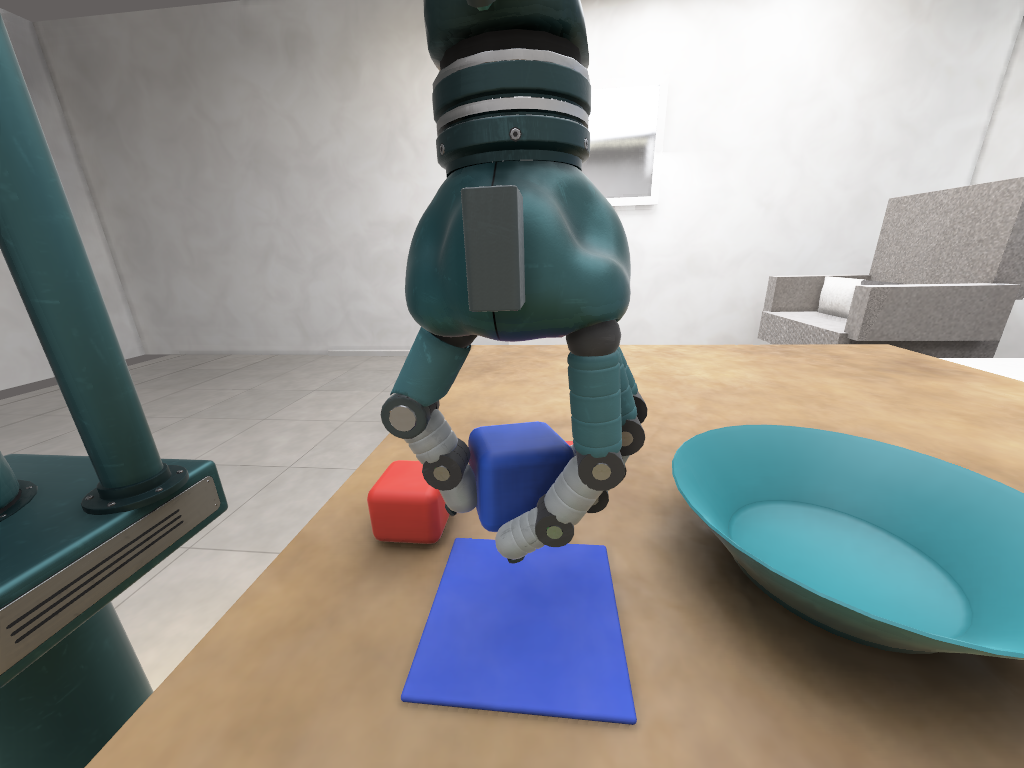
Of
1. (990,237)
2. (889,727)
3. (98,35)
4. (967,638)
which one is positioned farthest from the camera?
(98,35)

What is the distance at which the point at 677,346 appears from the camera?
0.839 metres

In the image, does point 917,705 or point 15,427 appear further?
point 15,427

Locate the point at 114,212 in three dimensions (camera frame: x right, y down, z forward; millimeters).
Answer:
(-4303, -1856, 4162)

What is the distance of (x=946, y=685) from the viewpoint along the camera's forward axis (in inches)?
7.24

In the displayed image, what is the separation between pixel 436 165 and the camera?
145.27 inches

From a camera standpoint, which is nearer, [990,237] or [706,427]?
[706,427]

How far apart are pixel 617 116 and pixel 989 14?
282.2 centimetres

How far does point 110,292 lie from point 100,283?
0.403 ft

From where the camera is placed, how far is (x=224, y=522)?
1634 millimetres

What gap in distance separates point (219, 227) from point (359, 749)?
530.1cm

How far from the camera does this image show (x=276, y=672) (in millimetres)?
197

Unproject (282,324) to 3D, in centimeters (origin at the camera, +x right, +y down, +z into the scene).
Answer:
(-261.4, -67.8, 438.0)

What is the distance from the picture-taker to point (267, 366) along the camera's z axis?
4019 mm

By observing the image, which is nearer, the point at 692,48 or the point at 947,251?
the point at 947,251

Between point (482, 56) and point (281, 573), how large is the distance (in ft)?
1.006

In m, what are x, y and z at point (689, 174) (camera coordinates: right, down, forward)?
(1.616, -1.907, 3.500)

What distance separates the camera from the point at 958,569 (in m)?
0.234

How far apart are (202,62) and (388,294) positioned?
104.14 inches

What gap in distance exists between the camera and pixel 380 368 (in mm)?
3838

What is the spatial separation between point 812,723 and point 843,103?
186.98 inches

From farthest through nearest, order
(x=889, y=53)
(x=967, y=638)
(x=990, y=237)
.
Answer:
(x=889, y=53) > (x=990, y=237) > (x=967, y=638)

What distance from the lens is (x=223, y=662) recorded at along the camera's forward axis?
203mm
